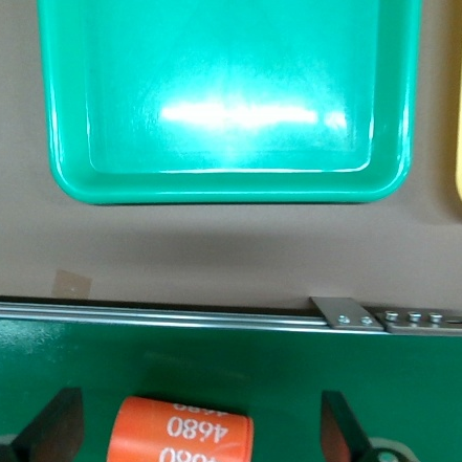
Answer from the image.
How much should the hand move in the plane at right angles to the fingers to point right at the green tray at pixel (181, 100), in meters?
0.025 metres to the left; 0.156 metres up
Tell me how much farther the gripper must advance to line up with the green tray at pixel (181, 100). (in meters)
0.155 metres
